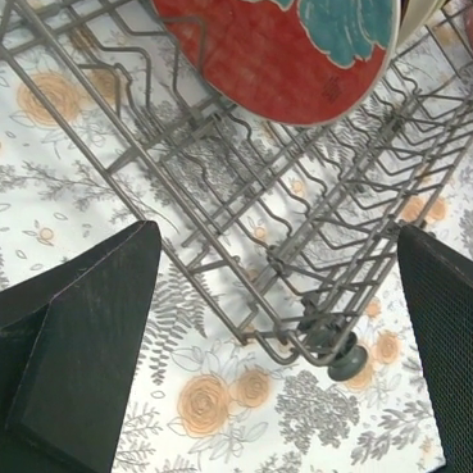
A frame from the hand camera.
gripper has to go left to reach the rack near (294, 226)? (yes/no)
No.

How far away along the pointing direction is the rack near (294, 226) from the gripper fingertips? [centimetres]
15.9

